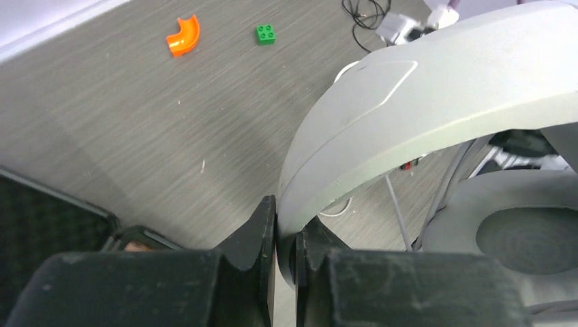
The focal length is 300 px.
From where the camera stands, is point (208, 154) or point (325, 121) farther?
point (208, 154)

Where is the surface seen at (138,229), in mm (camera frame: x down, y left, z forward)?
(94, 219, 427)

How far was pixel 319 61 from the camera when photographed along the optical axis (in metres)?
0.620

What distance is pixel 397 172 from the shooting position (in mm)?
616

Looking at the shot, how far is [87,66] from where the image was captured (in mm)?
501

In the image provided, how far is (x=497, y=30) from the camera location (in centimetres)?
7.4

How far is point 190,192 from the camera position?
1.649 ft

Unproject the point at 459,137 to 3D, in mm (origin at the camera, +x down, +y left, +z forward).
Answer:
(-6, -40, 68)

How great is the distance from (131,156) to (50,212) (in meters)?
0.149

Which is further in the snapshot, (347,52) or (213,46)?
(347,52)

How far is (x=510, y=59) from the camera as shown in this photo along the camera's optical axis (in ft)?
0.225

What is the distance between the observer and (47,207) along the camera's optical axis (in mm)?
362

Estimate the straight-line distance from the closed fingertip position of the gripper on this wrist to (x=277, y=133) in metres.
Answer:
0.422

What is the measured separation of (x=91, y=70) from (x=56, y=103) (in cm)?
7.8

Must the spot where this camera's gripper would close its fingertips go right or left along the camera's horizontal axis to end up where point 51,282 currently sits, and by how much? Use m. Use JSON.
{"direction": "left", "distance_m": 0.024}

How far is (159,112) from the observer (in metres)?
0.516

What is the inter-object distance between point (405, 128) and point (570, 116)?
33mm

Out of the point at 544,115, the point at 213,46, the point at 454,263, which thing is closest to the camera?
the point at 454,263

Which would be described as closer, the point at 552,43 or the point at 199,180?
the point at 552,43

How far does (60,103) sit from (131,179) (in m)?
0.171

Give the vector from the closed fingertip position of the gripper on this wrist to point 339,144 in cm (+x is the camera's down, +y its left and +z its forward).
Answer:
(-2.4, -1.7, -6.2)

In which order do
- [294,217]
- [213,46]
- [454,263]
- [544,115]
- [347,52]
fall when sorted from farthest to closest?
[347,52]
[213,46]
[294,217]
[544,115]
[454,263]

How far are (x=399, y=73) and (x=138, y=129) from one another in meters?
0.509

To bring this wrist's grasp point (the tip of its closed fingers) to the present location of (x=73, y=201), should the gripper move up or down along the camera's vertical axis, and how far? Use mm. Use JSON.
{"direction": "down", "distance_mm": 29}

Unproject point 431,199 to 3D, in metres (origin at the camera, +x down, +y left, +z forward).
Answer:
(0.073, -0.303, 0.621)

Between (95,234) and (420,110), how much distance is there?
462 mm

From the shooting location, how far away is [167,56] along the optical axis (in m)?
0.539
